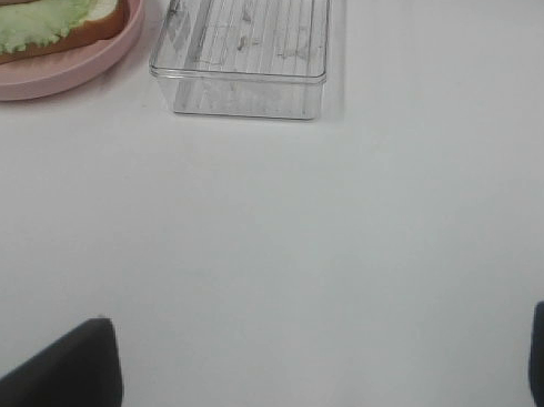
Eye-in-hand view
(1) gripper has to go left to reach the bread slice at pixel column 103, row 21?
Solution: yes
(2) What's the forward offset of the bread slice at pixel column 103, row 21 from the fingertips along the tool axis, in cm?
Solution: ~41.0 cm
